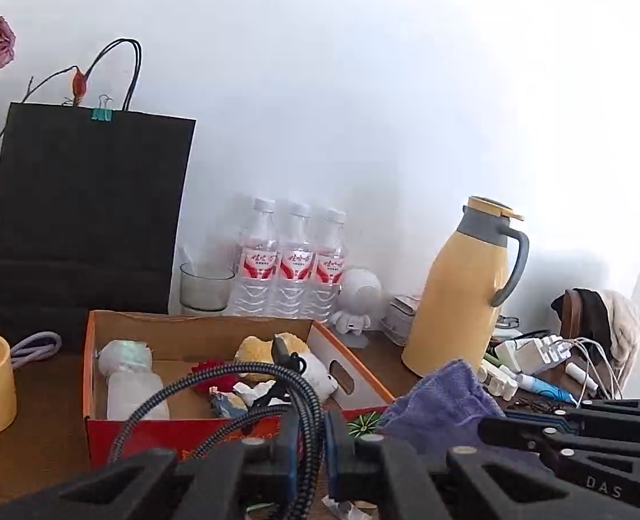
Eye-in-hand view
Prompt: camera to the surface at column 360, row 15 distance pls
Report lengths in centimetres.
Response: 66.1 centimetres

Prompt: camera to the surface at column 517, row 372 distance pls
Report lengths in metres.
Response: 0.759 metres

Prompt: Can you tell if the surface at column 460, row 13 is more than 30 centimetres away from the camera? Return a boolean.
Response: true

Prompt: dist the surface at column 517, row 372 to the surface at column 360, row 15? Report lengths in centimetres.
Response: 72.4 centimetres

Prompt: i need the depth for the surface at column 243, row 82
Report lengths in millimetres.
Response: 623 millimetres

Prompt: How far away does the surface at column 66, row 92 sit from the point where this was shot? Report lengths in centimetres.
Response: 47.0 centimetres

